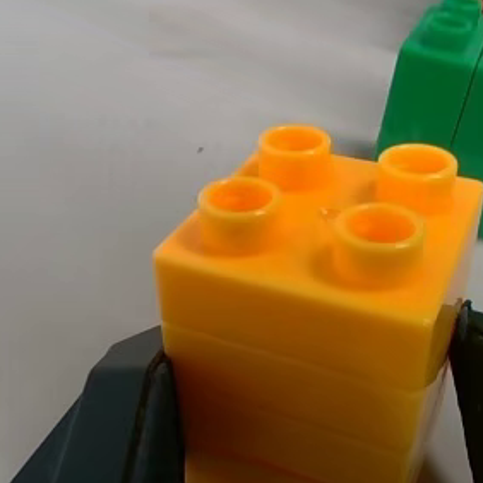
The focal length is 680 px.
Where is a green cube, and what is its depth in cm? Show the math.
Pixel: (439, 55)
Endpoints: (395, 63), (468, 88)
Size in the image = √((468 − 395)² + (88 − 63)²) = 77 px
True size ≈ 1.6 cm
Depth = focal length × true size ÷ size in the image = 680 × 1.6 ÷ 77 = 14.1 cm
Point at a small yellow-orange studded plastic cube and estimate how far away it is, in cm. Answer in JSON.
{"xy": [317, 257], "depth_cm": 7.8}
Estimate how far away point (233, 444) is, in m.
0.091
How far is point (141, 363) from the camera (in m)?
0.083
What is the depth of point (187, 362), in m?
0.084
